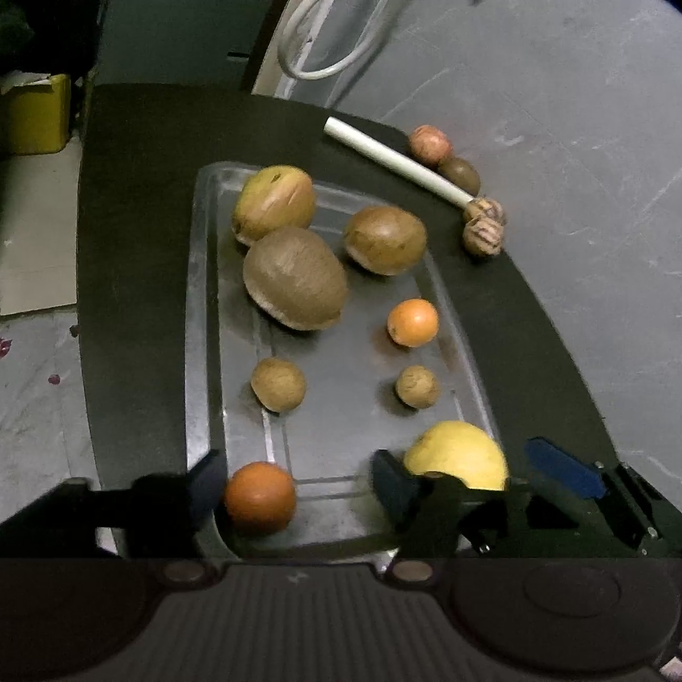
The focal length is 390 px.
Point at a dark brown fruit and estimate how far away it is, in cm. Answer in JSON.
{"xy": [460, 174], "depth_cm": 42.7}
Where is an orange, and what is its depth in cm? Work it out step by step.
Position in the image: (260, 497)
Opposite edges: (227, 515), (294, 482)
Size in pixels = √((294 - 227)² + (515 - 482)²) = 75 px
Real size ≈ 3.1 cm
Distance from the camera = focal length × real size / size in pixels = 390 × 3.1 / 75 = 16.1 cm
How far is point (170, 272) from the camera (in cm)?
22.9
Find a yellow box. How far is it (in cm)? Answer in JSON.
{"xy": [32, 113], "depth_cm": 96.8}
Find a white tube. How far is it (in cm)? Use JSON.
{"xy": [397, 160], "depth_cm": 40.3}
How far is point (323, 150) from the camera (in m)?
0.383
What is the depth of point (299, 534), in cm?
17.7
